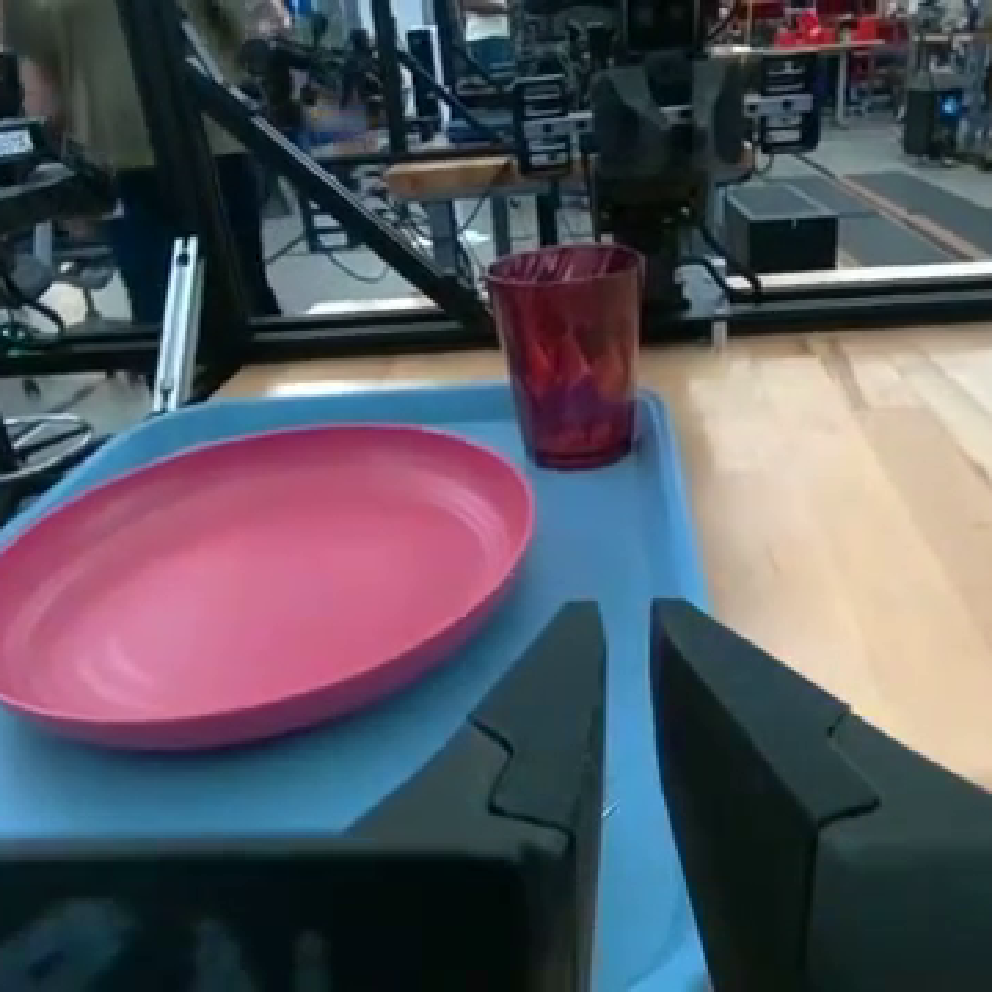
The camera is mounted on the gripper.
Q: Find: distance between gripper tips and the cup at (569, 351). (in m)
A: The gap is 0.381 metres.
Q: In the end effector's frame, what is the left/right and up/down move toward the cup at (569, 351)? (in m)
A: Move 0.004 metres left and 0.039 metres down.
